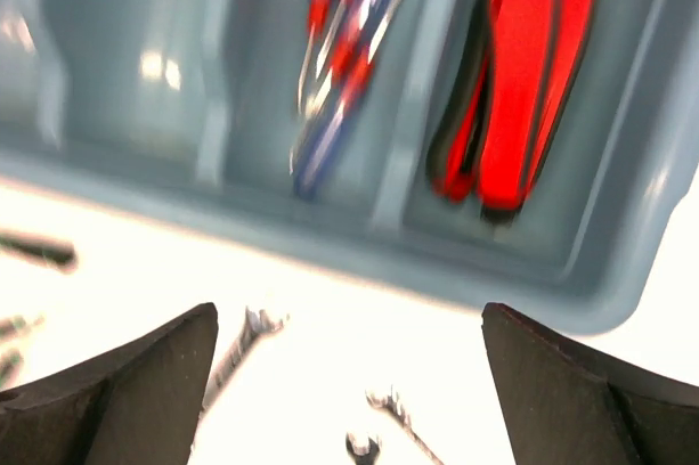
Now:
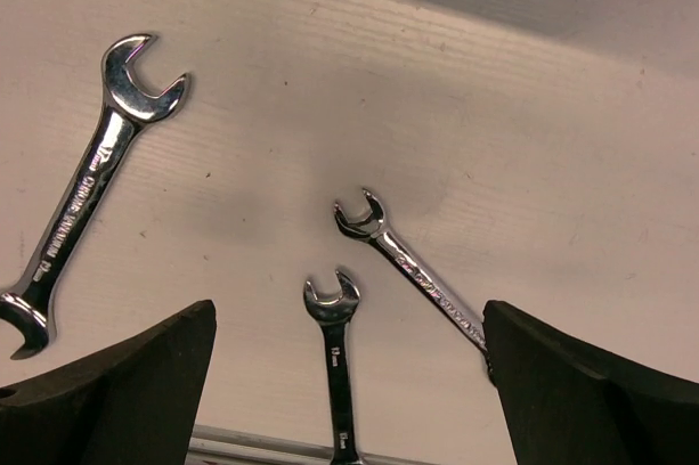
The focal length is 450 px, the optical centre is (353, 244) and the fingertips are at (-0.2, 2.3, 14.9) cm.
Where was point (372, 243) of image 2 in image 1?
[389, 413]
